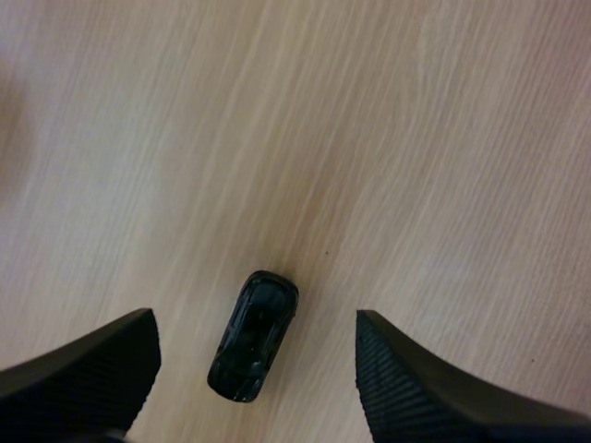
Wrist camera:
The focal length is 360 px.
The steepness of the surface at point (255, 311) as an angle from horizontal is 8°.
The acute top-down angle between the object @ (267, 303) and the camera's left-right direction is 66°.
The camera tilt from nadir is 4°.
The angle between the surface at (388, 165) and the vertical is 90°.
